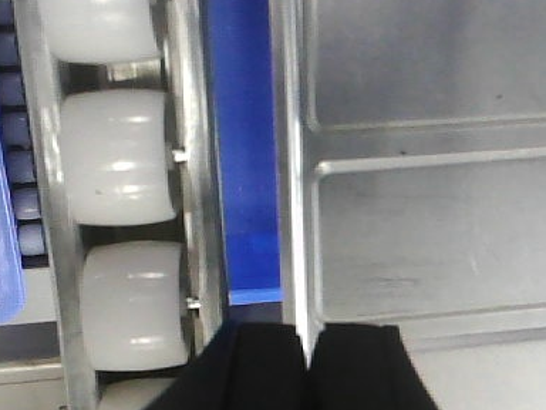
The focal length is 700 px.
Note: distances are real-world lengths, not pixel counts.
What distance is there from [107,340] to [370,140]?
7.7 centimetres

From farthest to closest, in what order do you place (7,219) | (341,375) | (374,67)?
(7,219) > (374,67) > (341,375)

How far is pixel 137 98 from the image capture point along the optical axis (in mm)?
160

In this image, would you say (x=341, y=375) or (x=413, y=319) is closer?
(x=341, y=375)

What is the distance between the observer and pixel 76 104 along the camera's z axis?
16.0 cm

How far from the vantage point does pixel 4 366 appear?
0.199m

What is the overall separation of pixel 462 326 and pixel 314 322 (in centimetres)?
3.7

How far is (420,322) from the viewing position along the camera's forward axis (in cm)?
16.6

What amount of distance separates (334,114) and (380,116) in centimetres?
1.0

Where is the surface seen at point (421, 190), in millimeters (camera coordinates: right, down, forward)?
(34, -3, 159)

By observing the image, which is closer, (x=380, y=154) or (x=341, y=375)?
(x=341, y=375)

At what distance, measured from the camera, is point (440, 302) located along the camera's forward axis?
0.166 meters

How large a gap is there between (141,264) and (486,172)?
8.4 cm

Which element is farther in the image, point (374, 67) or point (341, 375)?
point (374, 67)

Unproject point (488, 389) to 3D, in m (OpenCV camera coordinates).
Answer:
(0.054, 0.046, 0.172)

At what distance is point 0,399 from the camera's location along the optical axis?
19.9 cm

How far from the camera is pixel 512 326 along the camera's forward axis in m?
0.170

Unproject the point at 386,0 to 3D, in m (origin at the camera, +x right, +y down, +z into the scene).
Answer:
(0.024, -0.043, 0.147)

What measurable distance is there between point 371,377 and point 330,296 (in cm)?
6.5

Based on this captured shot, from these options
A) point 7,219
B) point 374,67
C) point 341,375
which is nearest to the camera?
point 341,375

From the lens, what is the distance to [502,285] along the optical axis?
16.7 cm

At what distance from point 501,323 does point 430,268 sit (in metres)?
0.024

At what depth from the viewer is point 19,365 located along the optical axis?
19.9cm
